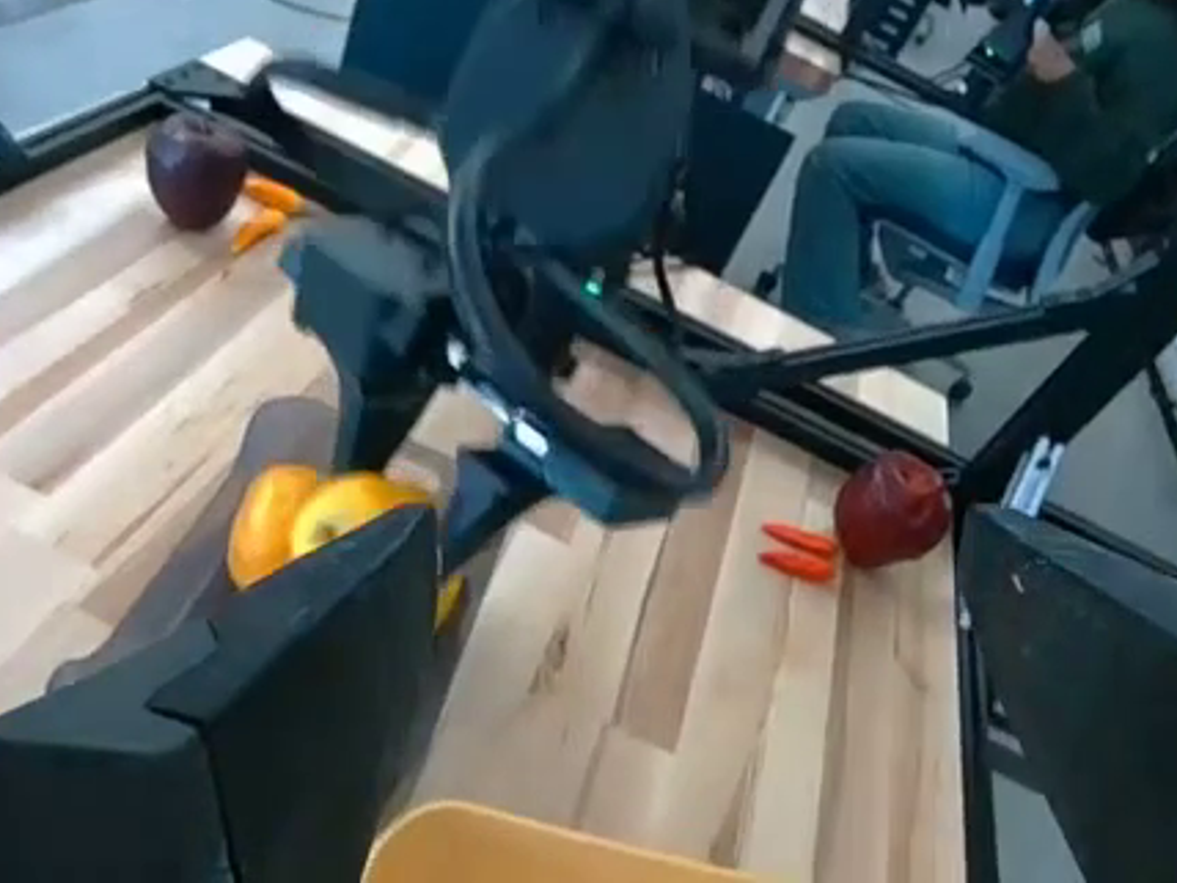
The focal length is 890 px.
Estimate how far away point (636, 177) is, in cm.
29.7
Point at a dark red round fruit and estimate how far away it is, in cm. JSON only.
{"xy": [193, 144], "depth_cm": 59.8}
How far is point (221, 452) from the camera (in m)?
0.515
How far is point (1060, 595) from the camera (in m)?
0.085
